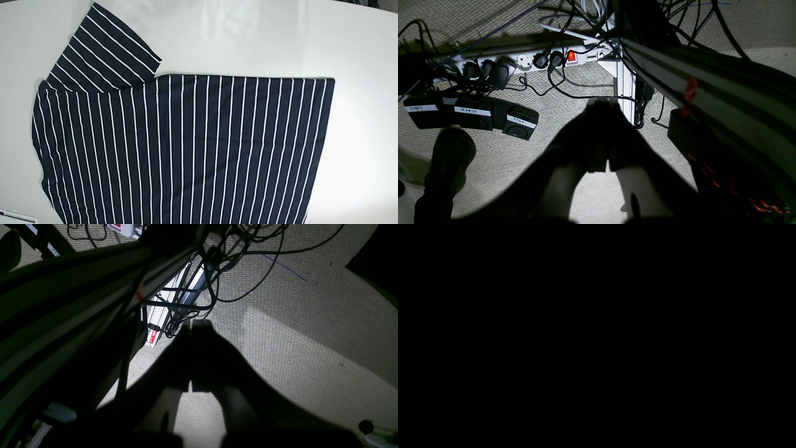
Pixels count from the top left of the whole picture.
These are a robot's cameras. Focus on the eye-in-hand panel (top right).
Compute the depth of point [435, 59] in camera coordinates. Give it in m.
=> around 0.350 m
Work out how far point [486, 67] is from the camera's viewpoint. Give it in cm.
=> around 35.8 cm
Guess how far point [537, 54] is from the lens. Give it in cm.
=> around 36.6 cm
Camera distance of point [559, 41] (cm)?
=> around 37.2 cm
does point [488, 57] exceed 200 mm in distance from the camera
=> yes
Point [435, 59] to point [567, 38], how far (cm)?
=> around 28.2 cm
